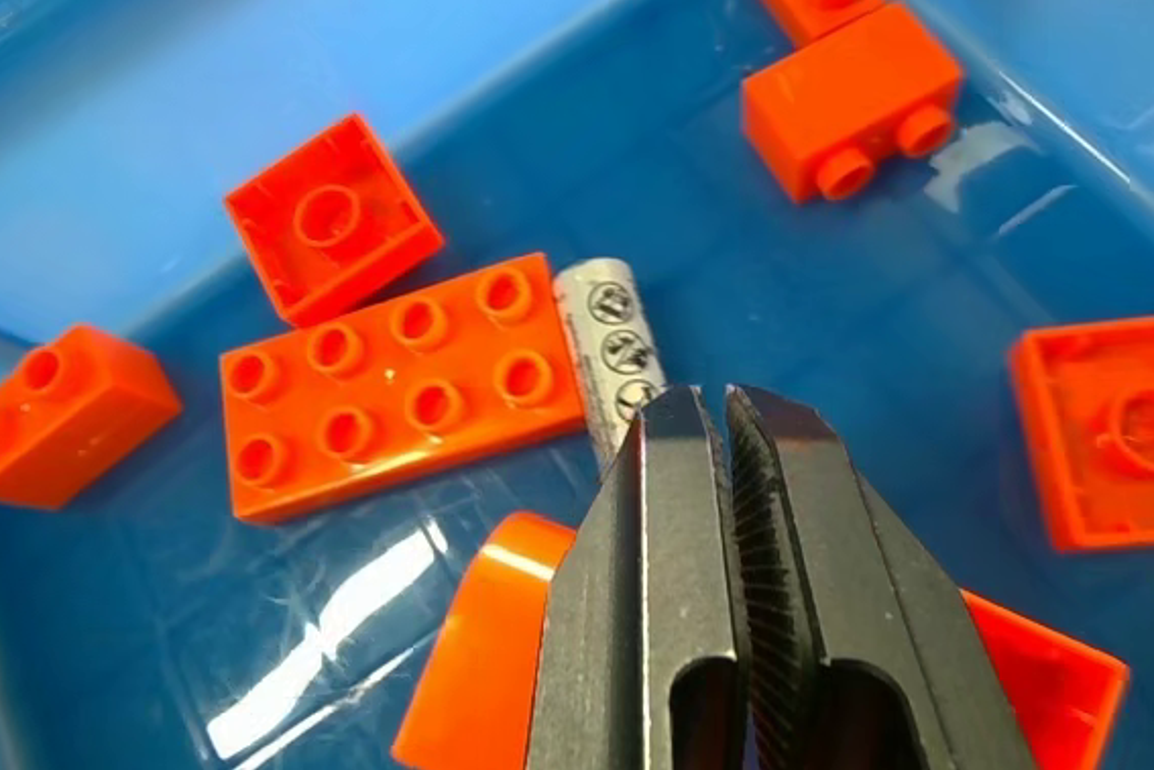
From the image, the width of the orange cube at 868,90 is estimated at 0.023 m.
